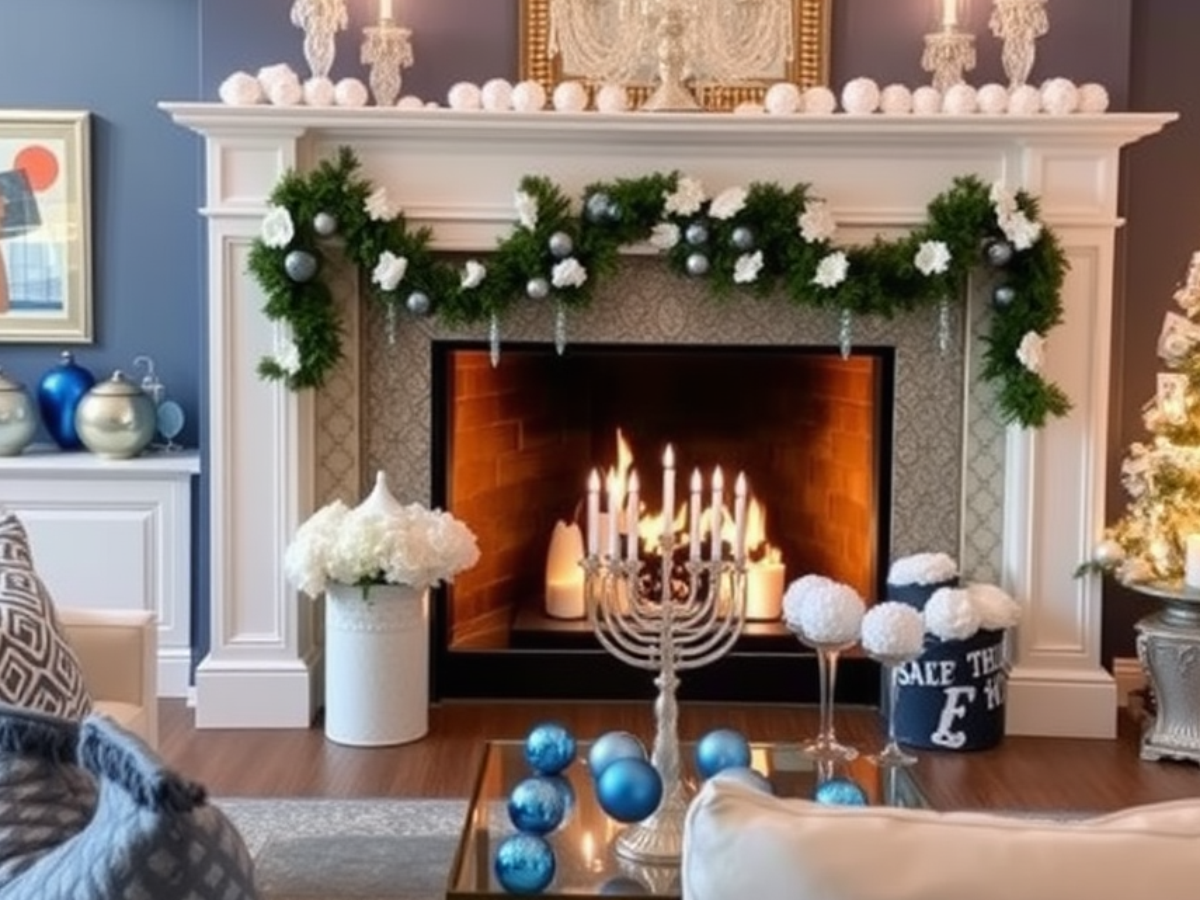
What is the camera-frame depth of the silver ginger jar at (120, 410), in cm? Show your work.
Edges: (116, 371), (116, 461)
Real size parallel to the image plane ≈ 27.9 cm
Size in the image = 461 − 371 = 90 px
Focal length ≈ 1600 px
Depth = focal length × real size / size in the image = 1600 × 27.9 / 90 = 496.0 cm
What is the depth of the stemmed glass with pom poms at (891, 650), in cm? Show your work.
Edges: (891, 601), (891, 767)
Real size parallel to the image plane ≈ 34.1 cm
Size in the image = 767 − 601 = 166 px
Depth = focal length × real size / size in the image = 1600 × 34.1 / 166 = 328.7 cm
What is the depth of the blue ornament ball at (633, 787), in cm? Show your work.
Edges: (629, 757), (629, 825)
Real size parallel to the image plane ≈ 11.6 cm
Size in the image = 825 − 757 = 68 px
Depth = focal length × real size / size in the image = 1600 × 11.6 / 68 = 272.9 cm
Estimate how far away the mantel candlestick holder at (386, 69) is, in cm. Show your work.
Edges: (386, 20), (386, 108)
Real size parallel to the image plane ≈ 25.4 cm
Size in the image = 108 − 20 = 88 px
Depth = focal length × real size / size in the image = 1600 × 25.4 / 88 = 461.8 cm
